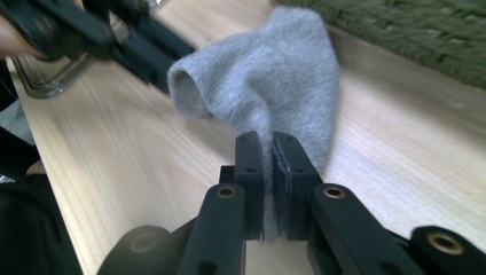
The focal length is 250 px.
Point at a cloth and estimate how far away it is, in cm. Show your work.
Pixel: (258, 80)
Edges: (230, 37), (321, 168)
Span in pixels = √((321 − 230)² + (168 − 37)²) = 160 px
Physical span ≈ 6.6 cm
Distance = focal length × physical span ÷ span in pixels = 250 × 6.6 ÷ 160 = 10.3 cm
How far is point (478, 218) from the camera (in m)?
0.09
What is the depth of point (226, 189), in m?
0.07
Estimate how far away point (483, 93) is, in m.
0.11
